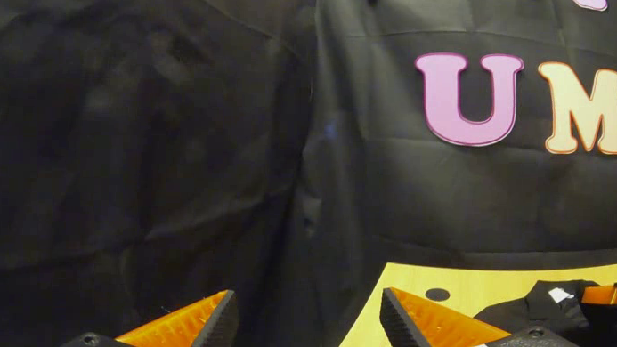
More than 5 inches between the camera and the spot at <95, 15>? Yep.
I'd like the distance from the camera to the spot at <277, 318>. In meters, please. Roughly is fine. 0.68
